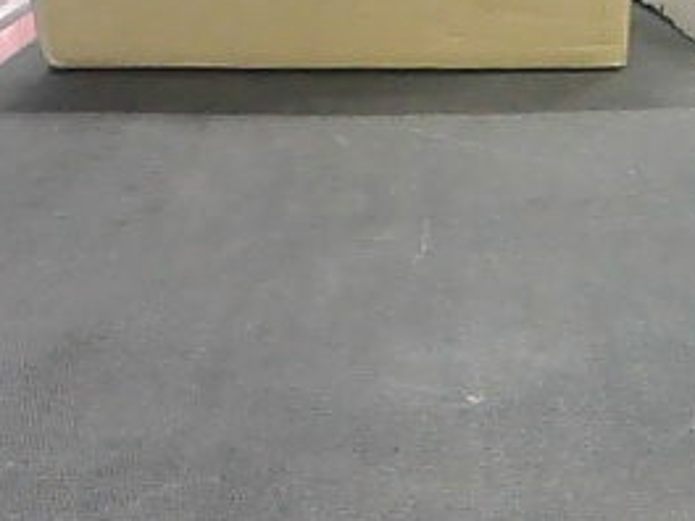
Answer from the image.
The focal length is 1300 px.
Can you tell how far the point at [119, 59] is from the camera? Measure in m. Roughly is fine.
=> Approximately 1.04m.
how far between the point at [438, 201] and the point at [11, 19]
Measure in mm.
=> Approximately 711mm.
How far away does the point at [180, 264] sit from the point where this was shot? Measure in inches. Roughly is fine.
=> Approximately 26in.
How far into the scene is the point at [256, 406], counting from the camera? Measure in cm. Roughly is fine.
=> Approximately 52cm.
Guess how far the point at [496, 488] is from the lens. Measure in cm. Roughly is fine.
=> Approximately 45cm.
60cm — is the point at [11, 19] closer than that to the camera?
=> No.
